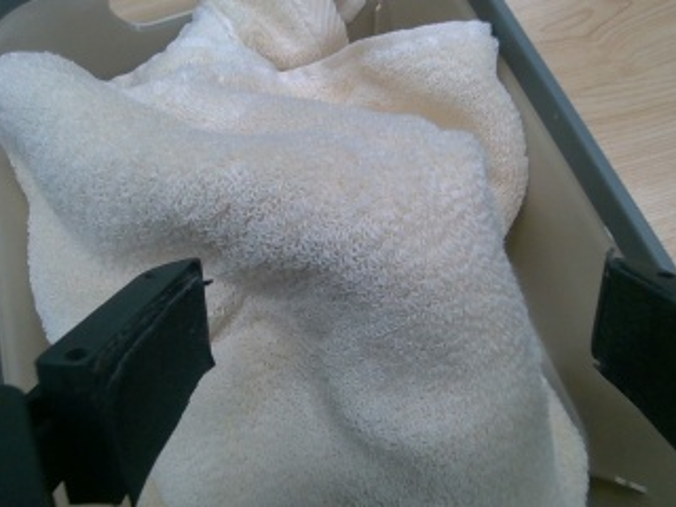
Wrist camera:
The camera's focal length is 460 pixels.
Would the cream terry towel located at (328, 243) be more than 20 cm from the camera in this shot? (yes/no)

no

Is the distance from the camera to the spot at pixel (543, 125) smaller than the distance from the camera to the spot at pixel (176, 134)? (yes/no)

no

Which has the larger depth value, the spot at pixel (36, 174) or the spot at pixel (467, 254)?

the spot at pixel (36, 174)

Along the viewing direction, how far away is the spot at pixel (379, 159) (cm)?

10.8 cm

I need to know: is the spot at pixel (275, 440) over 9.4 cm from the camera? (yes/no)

yes

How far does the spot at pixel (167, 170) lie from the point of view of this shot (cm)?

11.1 cm

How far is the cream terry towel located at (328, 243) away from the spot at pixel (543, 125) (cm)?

9.6 cm

